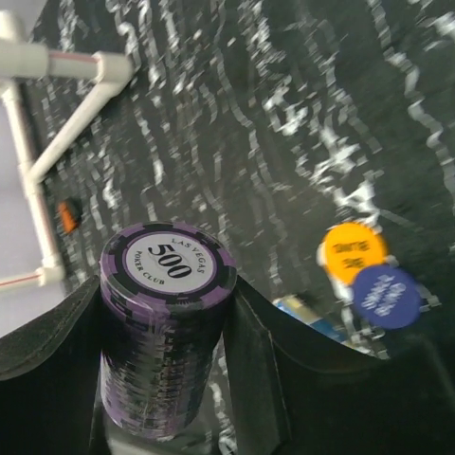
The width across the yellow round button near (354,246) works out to 47 mm.
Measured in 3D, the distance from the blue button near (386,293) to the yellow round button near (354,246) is 40 mm.
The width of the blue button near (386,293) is 44 mm.
